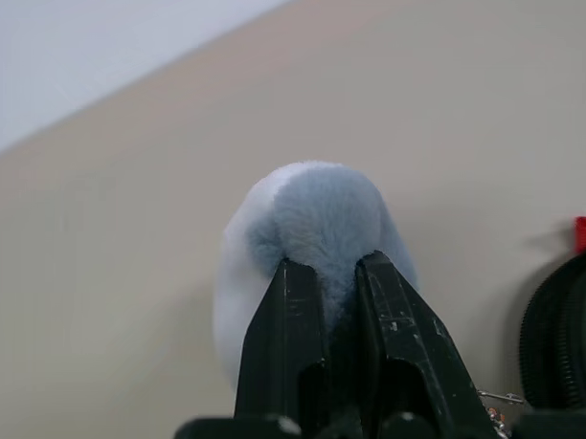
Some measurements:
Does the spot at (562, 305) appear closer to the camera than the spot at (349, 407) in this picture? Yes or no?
no

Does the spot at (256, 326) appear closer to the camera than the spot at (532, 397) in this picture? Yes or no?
yes

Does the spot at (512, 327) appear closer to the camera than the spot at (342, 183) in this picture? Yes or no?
no

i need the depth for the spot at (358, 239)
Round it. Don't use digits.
nine centimetres

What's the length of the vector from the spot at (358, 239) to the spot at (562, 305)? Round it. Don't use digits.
eleven centimetres

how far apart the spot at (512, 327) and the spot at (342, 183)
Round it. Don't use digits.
thirteen centimetres

